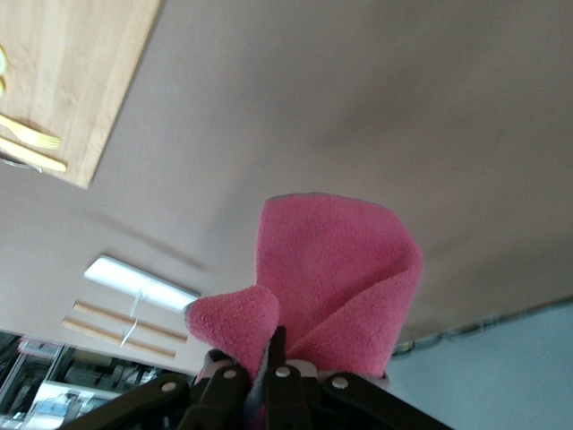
Q1. Which one is deeper in the image, the cloth near (340, 278) or the point at (14, 73)?
A1. The point at (14, 73).

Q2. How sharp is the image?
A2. Somewhat soft and grainy.

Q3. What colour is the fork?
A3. The fork is yellow.

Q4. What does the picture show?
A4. A black gripper holds a pink cloth above a pale surface, with a wooden board holding yellow cutlery at the upper left and a white object with wooden bars at the lower left.

